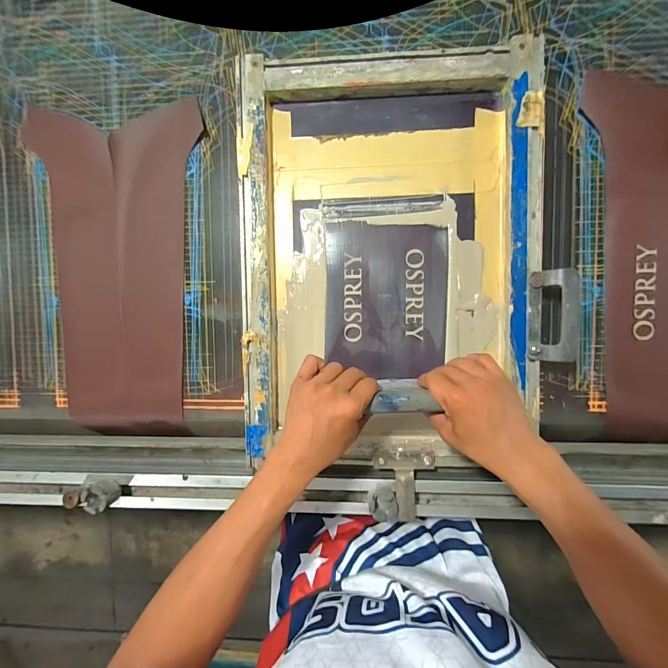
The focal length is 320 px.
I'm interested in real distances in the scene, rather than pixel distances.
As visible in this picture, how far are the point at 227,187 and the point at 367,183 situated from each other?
0.20 m

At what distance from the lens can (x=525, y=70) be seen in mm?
410

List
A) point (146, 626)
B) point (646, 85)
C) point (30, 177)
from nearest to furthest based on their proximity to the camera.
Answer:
point (146, 626), point (646, 85), point (30, 177)

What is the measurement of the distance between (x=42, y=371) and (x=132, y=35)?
532 millimetres

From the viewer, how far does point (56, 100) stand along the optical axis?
497mm

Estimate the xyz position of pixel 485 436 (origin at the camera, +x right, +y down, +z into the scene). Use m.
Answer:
(0.144, 0.097, 0.305)

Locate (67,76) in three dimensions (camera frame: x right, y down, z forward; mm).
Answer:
(-410, -396, 495)

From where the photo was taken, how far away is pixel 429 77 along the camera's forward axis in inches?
16.57

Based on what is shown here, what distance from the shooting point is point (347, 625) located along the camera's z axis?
0.26 meters

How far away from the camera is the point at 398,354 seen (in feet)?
1.51

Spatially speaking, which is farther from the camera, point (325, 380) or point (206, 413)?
point (206, 413)

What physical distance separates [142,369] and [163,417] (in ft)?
0.28

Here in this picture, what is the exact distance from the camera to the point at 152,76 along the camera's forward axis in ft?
1.58

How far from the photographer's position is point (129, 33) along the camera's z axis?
1.596 feet

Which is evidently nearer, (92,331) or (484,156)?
(484,156)

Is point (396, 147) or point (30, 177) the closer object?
point (396, 147)

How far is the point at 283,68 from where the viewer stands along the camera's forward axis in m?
0.43

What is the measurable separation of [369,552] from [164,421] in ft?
1.19

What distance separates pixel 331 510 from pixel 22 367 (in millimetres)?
528

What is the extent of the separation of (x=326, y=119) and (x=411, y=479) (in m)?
0.51

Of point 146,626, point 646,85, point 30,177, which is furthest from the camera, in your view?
point 30,177

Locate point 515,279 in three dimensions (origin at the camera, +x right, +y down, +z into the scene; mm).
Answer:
(236, -72, 419)

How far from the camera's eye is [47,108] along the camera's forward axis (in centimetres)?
49.7
